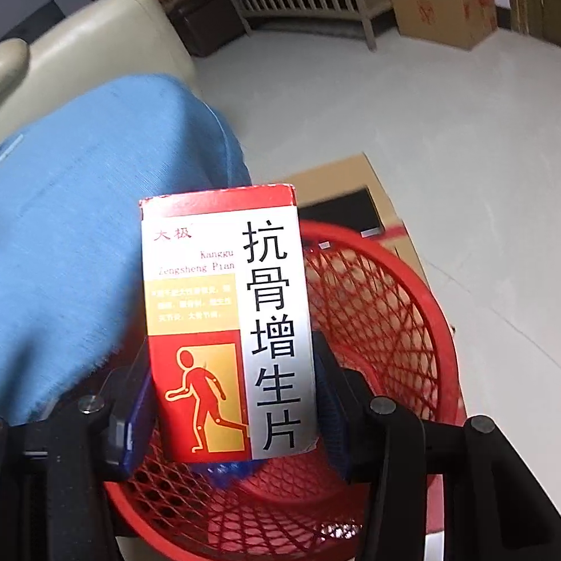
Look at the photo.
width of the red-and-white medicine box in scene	4.6 cm
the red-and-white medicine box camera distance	9.6 cm
